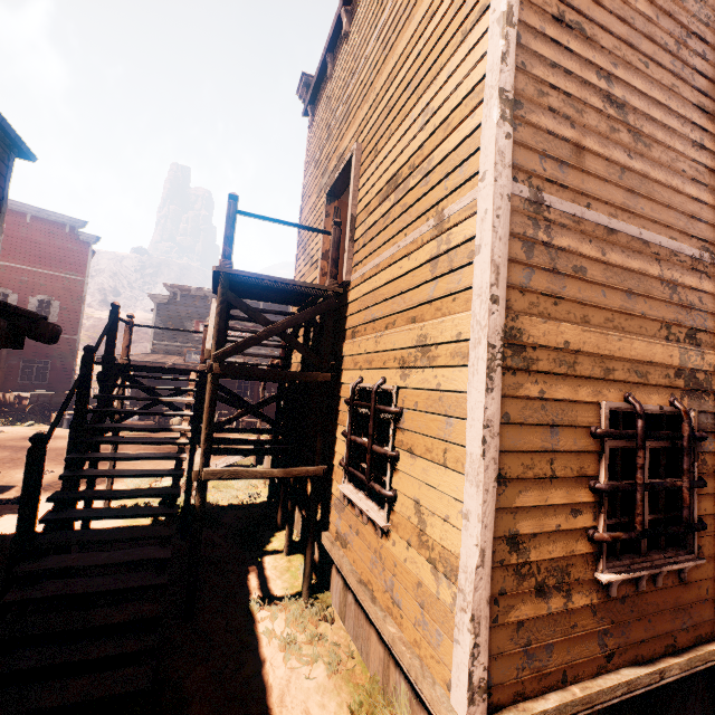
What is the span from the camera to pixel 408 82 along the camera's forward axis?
4477 mm

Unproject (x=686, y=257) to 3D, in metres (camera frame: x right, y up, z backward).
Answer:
(3.48, 1.06, -3.78)

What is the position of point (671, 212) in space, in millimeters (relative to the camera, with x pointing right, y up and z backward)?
(3282, 1510, -3730)

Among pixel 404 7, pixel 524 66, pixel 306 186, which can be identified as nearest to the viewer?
pixel 524 66

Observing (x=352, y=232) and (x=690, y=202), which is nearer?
(x=690, y=202)

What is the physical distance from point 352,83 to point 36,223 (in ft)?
85.7

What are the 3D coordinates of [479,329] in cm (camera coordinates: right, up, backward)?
(95, 22, -279)

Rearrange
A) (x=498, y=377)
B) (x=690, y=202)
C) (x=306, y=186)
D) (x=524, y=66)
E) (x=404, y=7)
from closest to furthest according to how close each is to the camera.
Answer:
(x=498, y=377), (x=524, y=66), (x=690, y=202), (x=404, y=7), (x=306, y=186)

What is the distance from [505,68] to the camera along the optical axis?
114 inches

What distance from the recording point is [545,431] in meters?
2.94

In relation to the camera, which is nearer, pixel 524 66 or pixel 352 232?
pixel 524 66

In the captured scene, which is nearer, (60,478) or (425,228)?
(425,228)

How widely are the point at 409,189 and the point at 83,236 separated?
2846 cm

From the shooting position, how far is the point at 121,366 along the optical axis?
23.1 feet

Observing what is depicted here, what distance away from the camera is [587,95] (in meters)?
3.29

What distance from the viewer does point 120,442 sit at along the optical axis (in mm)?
5602

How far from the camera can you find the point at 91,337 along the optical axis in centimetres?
5359

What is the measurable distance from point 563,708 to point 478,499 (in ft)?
5.85

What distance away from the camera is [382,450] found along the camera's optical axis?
12.8ft

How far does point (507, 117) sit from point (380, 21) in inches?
176

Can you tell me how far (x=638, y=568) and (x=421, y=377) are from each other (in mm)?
2567

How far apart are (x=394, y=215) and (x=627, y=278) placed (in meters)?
2.57

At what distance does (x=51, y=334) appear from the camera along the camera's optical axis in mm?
3277
